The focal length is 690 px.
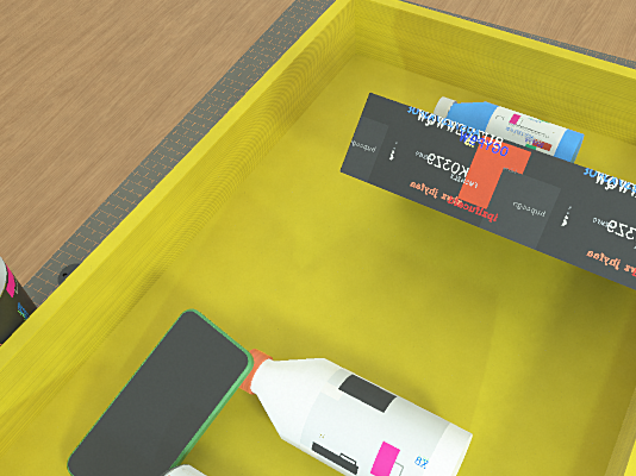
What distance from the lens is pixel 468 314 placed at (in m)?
0.55

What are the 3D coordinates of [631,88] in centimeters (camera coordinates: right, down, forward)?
(28.1, -13.4, 61.1)

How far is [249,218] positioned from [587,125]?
33.9 cm

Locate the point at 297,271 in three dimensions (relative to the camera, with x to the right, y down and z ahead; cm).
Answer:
(-1.8, 2.9, 58.4)

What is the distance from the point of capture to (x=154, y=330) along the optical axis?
557mm

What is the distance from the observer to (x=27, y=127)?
1.94 meters

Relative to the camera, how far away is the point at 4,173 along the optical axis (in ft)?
6.02

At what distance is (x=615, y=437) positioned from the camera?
0.48 metres

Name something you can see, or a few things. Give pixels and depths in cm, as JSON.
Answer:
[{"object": "phone", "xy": [160, 413], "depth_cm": 47.7}, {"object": "bottle", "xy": [361, 430], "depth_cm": 43.3}, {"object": "box", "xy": [522, 194], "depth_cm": 44.2}]

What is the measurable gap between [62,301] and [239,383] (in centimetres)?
14.0

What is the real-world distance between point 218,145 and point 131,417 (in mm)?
234

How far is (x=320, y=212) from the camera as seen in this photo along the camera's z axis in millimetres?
623

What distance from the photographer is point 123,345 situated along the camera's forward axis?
21.64 inches

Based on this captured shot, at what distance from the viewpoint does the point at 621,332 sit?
0.53 m

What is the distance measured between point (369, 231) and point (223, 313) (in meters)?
0.15
